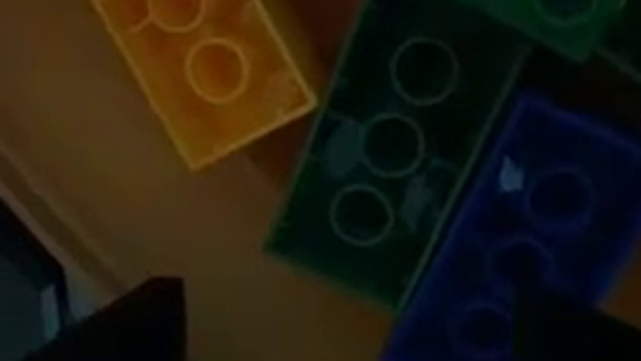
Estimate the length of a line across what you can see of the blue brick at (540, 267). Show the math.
Actual size ~ 3.1 cm
Edges: (455, 223), (600, 299)
Apparent size = sqrt((600 - 455)**2 + (299 - 223)**2) = 164 px
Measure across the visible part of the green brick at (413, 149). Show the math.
Actual size ~ 3.1 cm
Edges: (323, 106), (466, 175)
Apparent size = sqrt((466 - 323)**2 + (175 - 106)**2) = 159 px
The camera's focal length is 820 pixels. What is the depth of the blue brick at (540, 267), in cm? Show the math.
Depth = focal length * actual size / apparent size = 820 * 3.1 / 164 = 15.5 cm
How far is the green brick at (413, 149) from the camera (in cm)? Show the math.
Depth = focal length * actual size / apparent size = 820 * 3.1 / 159 = 16.0 cm
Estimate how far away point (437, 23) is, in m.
0.15
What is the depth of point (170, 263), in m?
0.18
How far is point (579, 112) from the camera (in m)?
0.15
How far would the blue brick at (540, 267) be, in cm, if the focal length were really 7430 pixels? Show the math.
Depth = focal length * actual size / apparent size = 7430 * 3.1 / 164 = 140.4 cm
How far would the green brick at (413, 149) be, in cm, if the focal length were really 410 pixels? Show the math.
Depth = focal length * actual size / apparent size = 410 * 3.1 / 159 = 8.0 cm
